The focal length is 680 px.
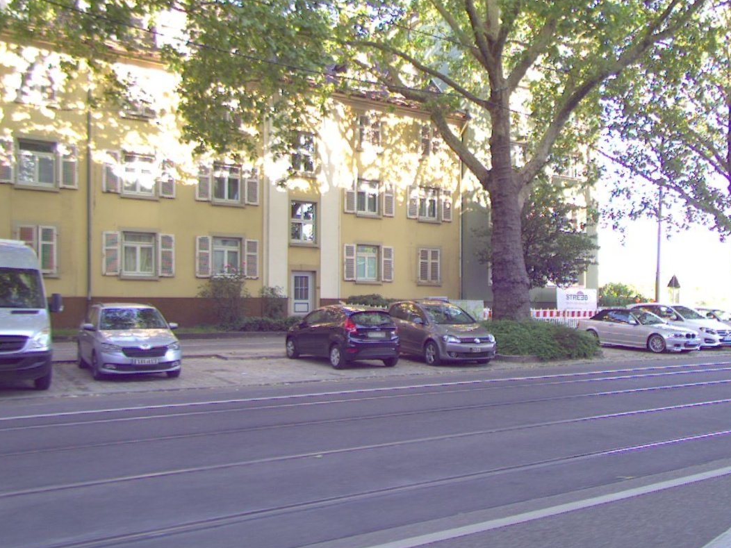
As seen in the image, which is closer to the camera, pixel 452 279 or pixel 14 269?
pixel 14 269

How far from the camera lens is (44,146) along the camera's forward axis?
25.2 meters

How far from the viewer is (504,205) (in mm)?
20271

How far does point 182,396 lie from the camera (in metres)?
10.8

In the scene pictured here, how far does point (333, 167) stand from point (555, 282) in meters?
12.1

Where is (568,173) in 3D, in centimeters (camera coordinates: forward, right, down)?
(3820, 1140, -538)

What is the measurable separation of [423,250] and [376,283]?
3.13 m

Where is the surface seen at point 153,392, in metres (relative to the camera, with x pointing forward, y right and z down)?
(11.97, -3.67, 1.98)

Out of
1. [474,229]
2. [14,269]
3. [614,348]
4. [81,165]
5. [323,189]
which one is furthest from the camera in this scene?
[474,229]

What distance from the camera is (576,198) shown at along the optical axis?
38.3m

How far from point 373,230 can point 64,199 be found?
13095mm

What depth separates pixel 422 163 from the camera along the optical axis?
1314 inches

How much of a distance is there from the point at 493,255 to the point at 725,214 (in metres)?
14.4

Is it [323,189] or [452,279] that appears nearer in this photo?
[323,189]

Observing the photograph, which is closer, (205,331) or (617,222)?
(205,331)

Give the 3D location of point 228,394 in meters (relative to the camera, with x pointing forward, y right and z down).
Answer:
(10.98, -2.18, 1.86)

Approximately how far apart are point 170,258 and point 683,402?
69.3 feet

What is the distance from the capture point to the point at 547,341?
1906 centimetres

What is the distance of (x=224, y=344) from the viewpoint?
67.1 ft

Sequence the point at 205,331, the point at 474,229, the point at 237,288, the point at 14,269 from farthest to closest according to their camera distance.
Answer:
the point at 474,229 > the point at 237,288 > the point at 205,331 > the point at 14,269

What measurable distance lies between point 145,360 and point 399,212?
67.4ft

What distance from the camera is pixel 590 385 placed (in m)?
11.6

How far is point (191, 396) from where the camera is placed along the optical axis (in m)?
10.6
